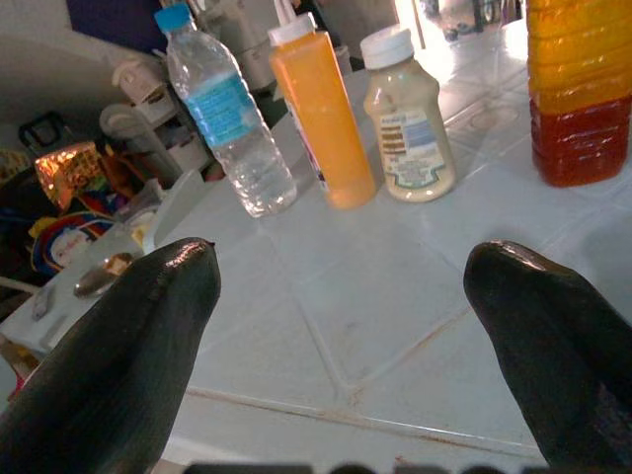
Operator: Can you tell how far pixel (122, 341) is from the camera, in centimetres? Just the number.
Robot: 6.1
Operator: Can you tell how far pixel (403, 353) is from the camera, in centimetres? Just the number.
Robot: 23.9
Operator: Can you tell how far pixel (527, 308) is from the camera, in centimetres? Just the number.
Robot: 7.4
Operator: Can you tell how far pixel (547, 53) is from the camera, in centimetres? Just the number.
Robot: 25.2
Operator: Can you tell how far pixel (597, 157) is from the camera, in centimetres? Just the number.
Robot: 28.1
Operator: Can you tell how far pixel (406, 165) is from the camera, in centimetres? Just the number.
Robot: 33.3
